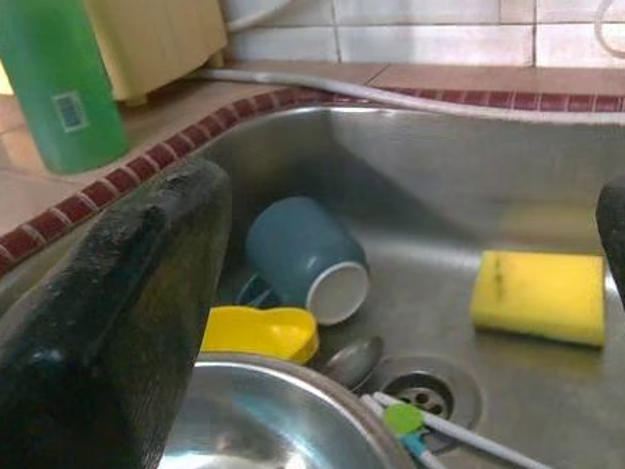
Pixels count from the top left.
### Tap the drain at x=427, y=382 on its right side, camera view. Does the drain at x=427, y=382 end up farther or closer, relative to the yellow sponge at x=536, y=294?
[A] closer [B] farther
B

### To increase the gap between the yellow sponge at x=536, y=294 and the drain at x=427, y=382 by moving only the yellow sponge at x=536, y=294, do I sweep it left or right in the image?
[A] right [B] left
A

